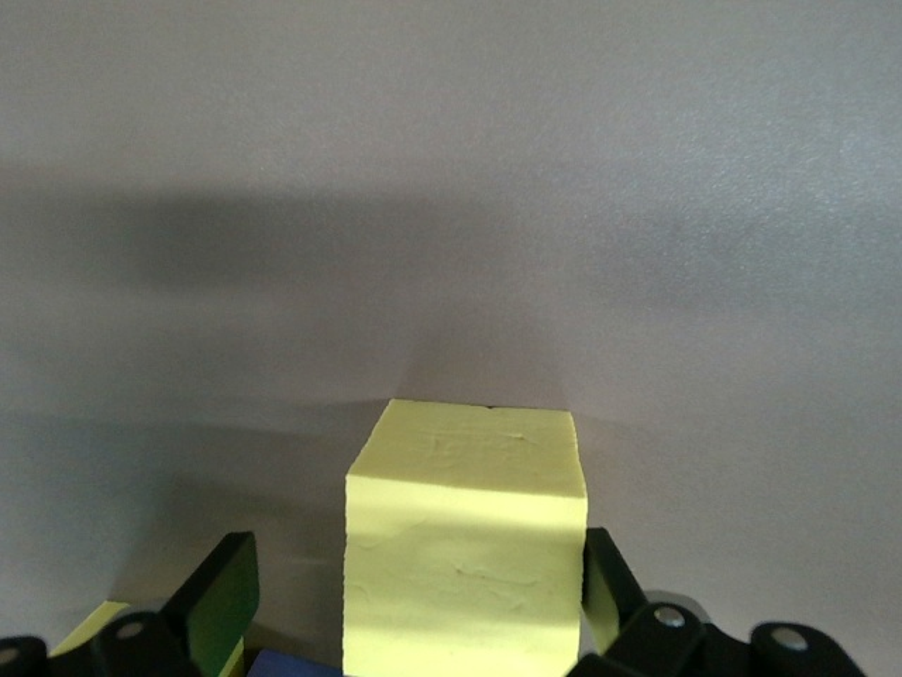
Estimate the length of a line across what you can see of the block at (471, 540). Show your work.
Actual size ≈ 5.8 cm
Edges: (347, 538), (583, 542)
Apparent size = √((583 - 347)² + (542 - 538)²) = 236 px
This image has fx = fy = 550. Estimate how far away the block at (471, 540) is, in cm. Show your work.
Depth = focal length × actual size / apparent size = 550 × 5.8 / 236 = 13.5 cm
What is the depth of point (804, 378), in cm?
17.6
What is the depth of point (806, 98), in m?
0.158
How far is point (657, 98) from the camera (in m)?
0.162
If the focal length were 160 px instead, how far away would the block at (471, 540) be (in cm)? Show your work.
Depth = focal length × actual size / apparent size = 160 × 5.8 / 236 = 3.9 cm
